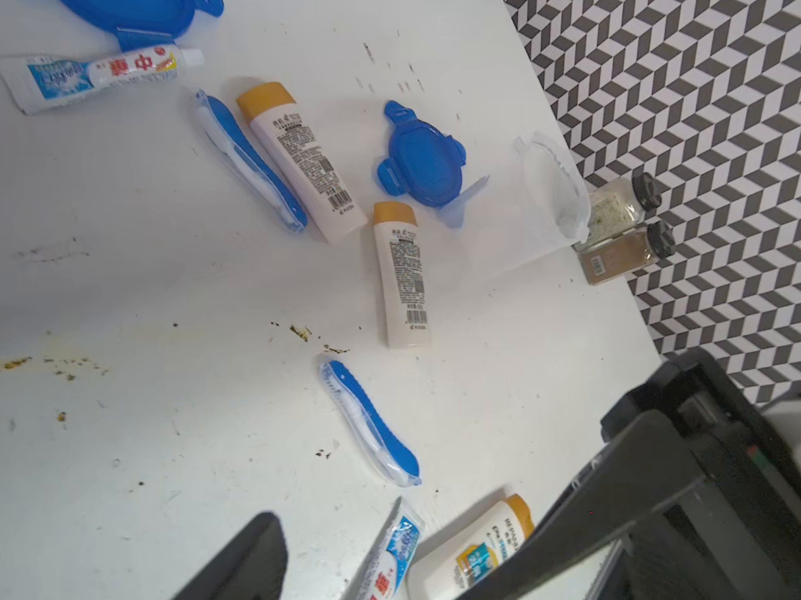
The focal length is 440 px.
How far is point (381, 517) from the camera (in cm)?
32.0
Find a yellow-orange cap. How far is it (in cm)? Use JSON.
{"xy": [267, 95], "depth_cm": 33.3}
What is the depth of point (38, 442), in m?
0.216
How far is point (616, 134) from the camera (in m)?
0.670
